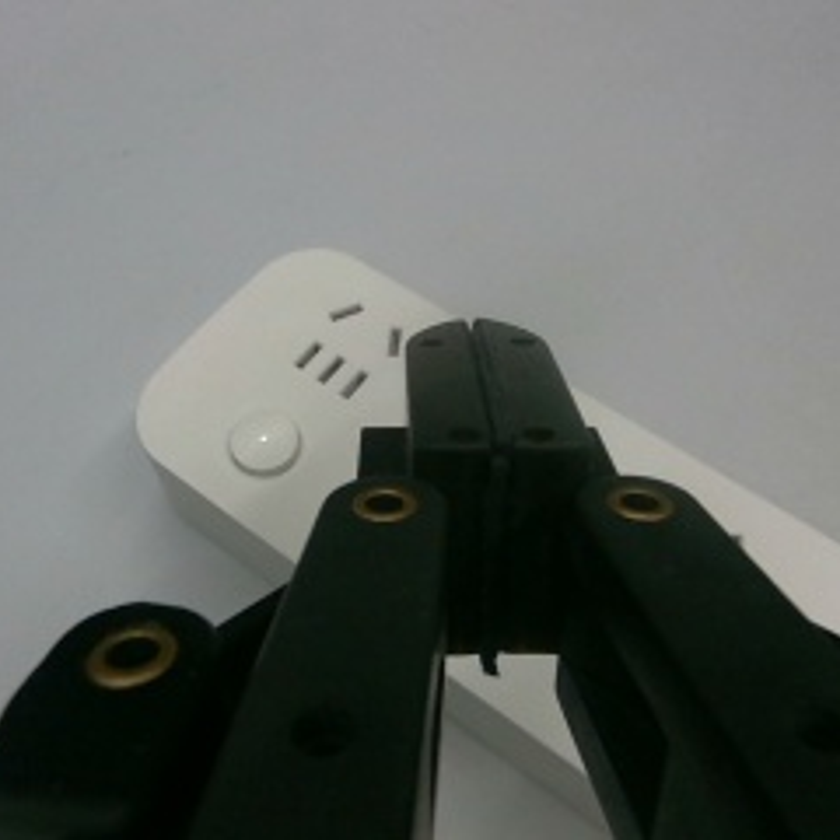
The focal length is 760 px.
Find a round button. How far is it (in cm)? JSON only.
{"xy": [264, 435], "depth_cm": 16.0}
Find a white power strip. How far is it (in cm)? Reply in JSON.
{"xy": [278, 379], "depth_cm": 16.8}
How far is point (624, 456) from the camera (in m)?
0.161
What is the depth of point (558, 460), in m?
0.081
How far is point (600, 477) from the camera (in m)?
0.081
